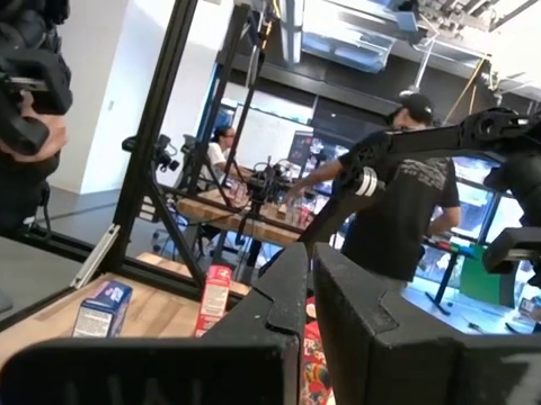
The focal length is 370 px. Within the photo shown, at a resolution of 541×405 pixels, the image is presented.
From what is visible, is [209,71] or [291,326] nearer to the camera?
[291,326]

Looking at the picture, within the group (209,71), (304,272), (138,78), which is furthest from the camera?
(138,78)

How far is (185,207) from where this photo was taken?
1.88m

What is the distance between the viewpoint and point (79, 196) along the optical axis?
12.827 feet

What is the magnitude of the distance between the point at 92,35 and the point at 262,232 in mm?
3075

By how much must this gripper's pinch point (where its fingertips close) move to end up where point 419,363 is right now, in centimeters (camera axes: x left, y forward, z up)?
(-0.4, -6.5, -0.1)

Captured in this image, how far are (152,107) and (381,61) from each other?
14.067ft

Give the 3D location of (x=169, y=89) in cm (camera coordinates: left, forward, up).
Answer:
(21.3, 78.6, 24.0)

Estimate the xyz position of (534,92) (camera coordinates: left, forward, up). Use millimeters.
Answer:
(-3164, 4263, 1314)

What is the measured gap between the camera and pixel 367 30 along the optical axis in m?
3.72

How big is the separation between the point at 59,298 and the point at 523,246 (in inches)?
26.98

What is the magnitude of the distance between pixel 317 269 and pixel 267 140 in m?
4.07

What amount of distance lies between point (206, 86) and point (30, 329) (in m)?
3.52

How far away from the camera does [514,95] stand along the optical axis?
14.460ft

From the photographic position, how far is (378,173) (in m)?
0.64

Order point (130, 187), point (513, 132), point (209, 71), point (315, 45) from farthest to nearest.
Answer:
1. point (315, 45)
2. point (209, 71)
3. point (130, 187)
4. point (513, 132)

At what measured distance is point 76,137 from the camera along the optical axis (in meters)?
3.76

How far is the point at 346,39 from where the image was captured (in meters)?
4.15

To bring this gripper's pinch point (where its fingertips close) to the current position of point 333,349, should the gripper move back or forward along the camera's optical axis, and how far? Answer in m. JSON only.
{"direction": "back", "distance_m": 0.027}

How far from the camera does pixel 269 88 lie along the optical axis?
15.400 ft

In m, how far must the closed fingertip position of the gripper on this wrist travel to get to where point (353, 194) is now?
0.54

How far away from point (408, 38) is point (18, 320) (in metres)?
4.01

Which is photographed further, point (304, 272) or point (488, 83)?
point (488, 83)

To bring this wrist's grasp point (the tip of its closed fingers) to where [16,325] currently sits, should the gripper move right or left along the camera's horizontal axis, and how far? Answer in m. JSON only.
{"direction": "left", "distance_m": 0.381}

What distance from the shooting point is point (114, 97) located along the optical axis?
3.84 meters

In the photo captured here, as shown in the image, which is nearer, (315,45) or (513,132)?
(513,132)

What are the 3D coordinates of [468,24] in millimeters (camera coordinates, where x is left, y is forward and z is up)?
(-1850, 3349, 1669)
